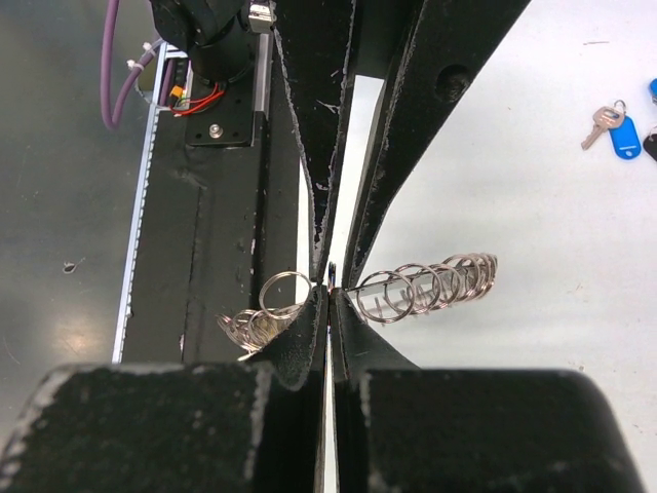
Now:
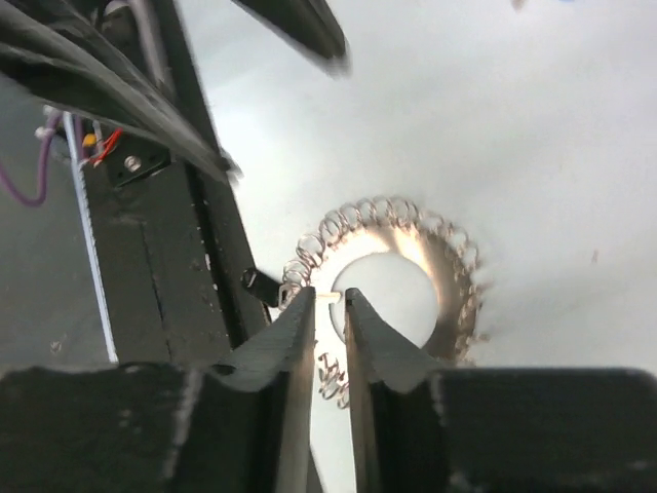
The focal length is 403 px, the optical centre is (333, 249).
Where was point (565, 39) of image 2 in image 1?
[611, 189]
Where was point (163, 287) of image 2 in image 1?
[202, 252]
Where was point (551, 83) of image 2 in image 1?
[591, 218]
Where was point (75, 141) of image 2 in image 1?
[160, 86]
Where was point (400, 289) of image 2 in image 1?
[417, 334]
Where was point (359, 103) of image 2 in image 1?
[435, 167]
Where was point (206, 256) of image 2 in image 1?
[253, 240]
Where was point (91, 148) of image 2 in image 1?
[177, 100]
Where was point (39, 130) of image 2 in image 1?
[130, 62]
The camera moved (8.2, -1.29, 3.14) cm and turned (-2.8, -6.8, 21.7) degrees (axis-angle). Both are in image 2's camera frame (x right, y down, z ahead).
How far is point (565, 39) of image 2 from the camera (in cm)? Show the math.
In image 1: (611, 189)
Lens distortion: small
Corrected for the turn = (611, 189) rotated by (2.8, 6.8, -21.7) degrees = (640, 43)
Disparity in x = 640 - 565 = 75 px
Pixels from centre = 640 - 333 = 307 px
Depth = (focal length * move right - pixels from centre * move ahead) / disparity = (403 * 8.2 - 307 * 3.14) / 75 = (3304.6 - 963.98) / 75 = 2340.62 / 75 = 31.2 cm
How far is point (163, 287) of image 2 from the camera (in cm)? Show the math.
In image 1: (202, 252)
Lens distortion: small
Corrected for the turn = (202, 252) rotated by (2.8, 6.8, -21.7) degrees = (259, 271)
Disparity in x = 259 - 163 = 96 px
Pixels from centre = 259 - 333 = -74 px
Depth = (focal length * move right - pixels from centre * move ahead) / disparity = (403 * 8.2 - (-74) * 3.14) / 96 = (3304.6 - (-232.36)) / 96 = 3536.96 / 96 = 36.8 cm
